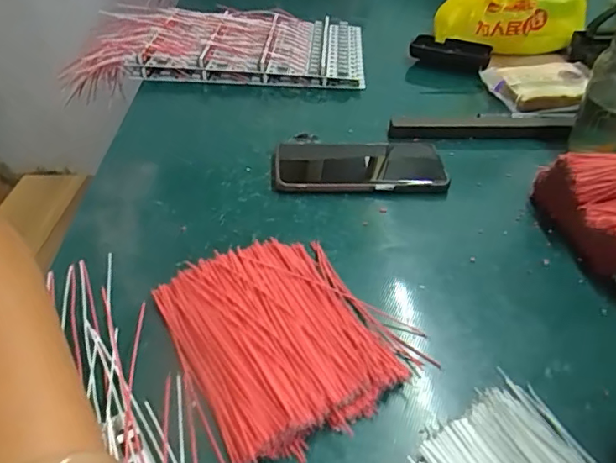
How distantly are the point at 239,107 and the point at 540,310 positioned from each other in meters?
0.43

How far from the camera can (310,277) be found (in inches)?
15.45

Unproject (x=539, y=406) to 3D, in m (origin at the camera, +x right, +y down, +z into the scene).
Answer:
(0.141, 0.107, 0.325)

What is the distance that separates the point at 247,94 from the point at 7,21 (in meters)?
1.20

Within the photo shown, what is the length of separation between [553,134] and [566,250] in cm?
19.2

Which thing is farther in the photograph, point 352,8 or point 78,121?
point 78,121

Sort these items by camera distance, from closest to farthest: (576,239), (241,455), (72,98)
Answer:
(241,455)
(576,239)
(72,98)

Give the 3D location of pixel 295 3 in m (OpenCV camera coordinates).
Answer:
(-0.025, -0.472, 1.103)

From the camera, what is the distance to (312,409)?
1.003 ft

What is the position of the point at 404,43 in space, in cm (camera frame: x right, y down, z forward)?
(20.9, -40.6, 114.3)

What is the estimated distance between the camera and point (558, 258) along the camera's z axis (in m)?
0.44

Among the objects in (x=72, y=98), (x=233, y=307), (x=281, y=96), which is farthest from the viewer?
(x=72, y=98)

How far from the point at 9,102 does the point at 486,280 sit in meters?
1.65

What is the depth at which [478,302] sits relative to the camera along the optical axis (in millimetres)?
399

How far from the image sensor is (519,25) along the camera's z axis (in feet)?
2.34

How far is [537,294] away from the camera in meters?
0.41

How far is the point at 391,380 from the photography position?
1.088 ft

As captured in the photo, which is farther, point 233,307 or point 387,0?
point 387,0

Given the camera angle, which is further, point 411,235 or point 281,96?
point 281,96

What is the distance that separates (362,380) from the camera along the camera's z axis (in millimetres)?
326

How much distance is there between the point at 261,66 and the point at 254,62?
14mm

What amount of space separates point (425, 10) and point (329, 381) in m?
0.93

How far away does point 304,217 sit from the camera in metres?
0.47
